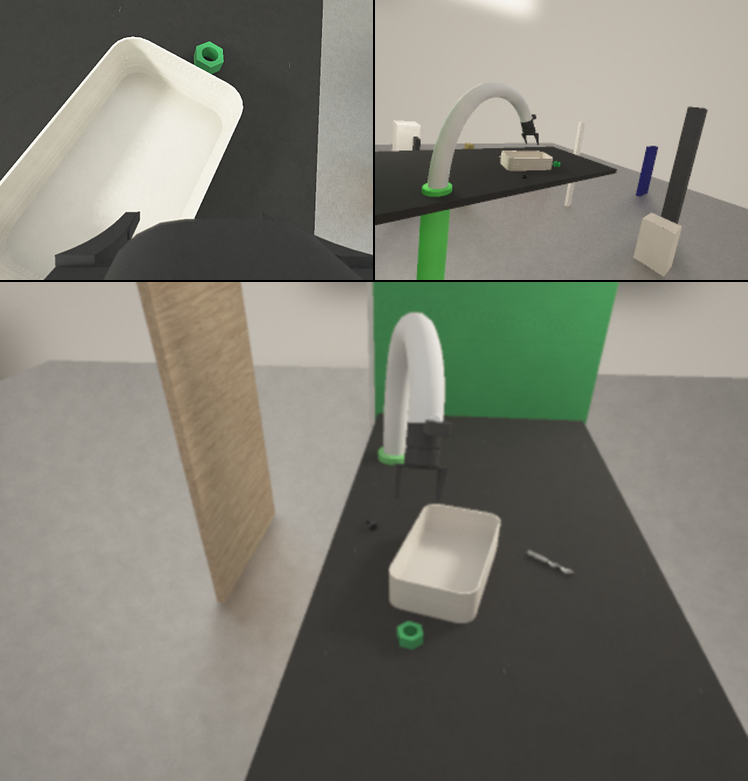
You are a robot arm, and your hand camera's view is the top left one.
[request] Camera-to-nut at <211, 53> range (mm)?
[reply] around 316 mm
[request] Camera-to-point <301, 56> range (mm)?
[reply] around 355 mm
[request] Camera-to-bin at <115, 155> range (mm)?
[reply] around 256 mm
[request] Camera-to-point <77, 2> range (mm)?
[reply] around 317 mm
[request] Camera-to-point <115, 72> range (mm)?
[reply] around 261 mm
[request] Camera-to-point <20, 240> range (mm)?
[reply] around 216 mm
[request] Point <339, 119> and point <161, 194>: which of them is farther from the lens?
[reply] point <339, 119>
